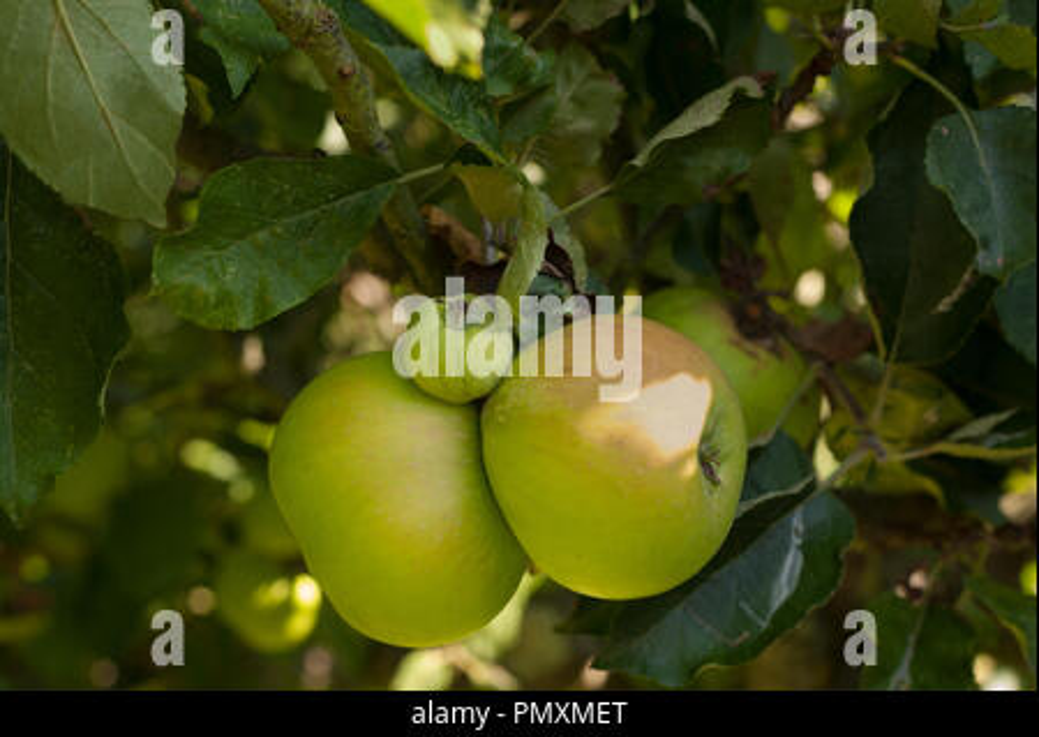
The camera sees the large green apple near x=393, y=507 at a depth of forty-eight centimetres.
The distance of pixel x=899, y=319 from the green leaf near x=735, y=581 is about eleven centimetres.
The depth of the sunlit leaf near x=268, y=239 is fifty centimetres.
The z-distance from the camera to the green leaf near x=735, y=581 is fifty-six centimetres.
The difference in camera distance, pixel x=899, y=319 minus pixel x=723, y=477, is ten centimetres.
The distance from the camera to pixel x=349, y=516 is forty-eight centimetres.
